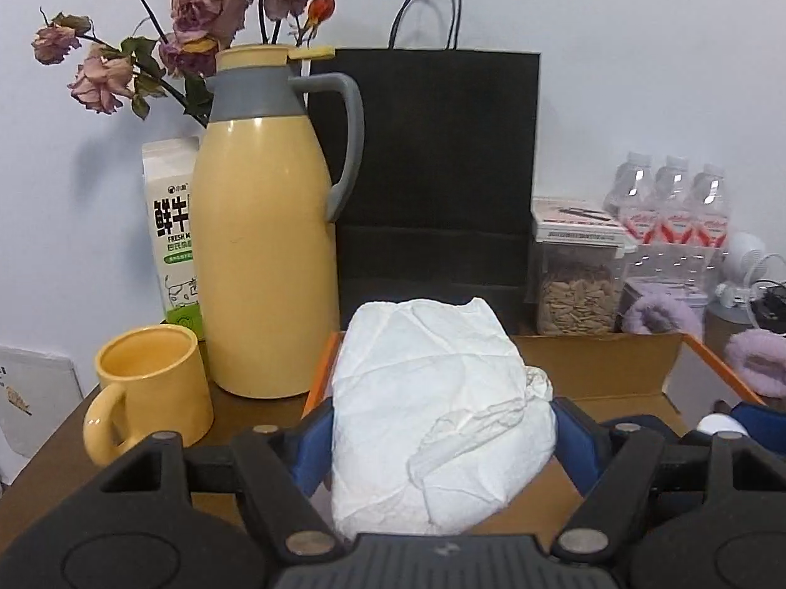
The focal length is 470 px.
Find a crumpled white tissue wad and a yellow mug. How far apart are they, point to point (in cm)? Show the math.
Crumpled white tissue wad: at (438, 413), depth ≈ 12.8 cm
Yellow mug: at (148, 391), depth ≈ 28.6 cm
Gap in the image plane ≈ 22.2 cm
Depth gap = 28.6 - 12.8 = 15.8 cm
Distance = sqrt(gap in the image plane^2 + depth gap^2) = sqrt(22.2^2 + 15.8^2) = 27.2 cm
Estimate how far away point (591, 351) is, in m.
0.398
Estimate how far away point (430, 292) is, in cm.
52.6
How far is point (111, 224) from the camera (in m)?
0.591
